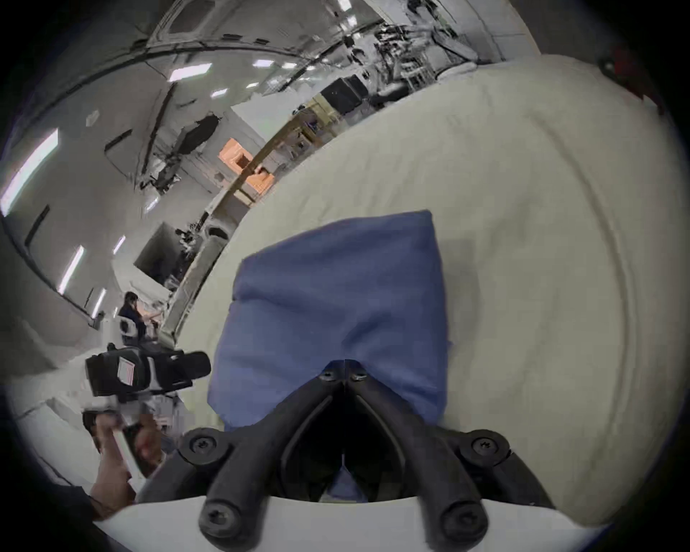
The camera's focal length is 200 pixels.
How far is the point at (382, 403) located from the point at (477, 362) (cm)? It's about 6.1 centimeters.
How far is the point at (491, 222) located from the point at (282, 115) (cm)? It's about 874.2 centimeters.
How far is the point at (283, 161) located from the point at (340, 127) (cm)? It's about 251.7 centimeters.
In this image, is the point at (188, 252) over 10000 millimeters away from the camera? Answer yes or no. no
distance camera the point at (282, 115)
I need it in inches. The depth is 233.1 inches.
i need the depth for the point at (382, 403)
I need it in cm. About 6.6 centimeters from the camera.
